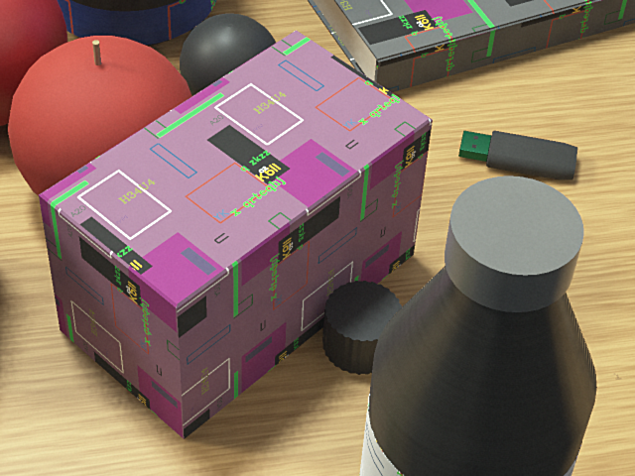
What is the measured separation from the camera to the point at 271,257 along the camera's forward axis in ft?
1.512

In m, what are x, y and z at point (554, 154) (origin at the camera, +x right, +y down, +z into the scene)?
(0.098, -0.035, 0.579)

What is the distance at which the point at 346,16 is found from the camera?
61.2cm

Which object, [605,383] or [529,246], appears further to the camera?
[605,383]

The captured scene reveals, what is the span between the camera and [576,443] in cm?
34.9

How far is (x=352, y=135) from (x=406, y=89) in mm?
133

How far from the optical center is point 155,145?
479mm

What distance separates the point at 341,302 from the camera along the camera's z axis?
506 millimetres

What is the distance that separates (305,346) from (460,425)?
7.40 inches

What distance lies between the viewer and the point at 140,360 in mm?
477

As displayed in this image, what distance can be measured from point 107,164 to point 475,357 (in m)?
0.189

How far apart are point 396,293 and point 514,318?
0.715ft

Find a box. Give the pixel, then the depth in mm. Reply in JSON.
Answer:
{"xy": [234, 226], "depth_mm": 456}

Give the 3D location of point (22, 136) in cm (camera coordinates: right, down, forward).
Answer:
(-10.9, -3.8, 51.7)

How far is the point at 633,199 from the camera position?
1.884 feet

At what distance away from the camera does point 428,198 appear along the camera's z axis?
1.870ft

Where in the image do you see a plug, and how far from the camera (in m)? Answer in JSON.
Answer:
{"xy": [521, 154], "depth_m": 0.578}

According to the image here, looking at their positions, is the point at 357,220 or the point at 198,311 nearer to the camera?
the point at 198,311
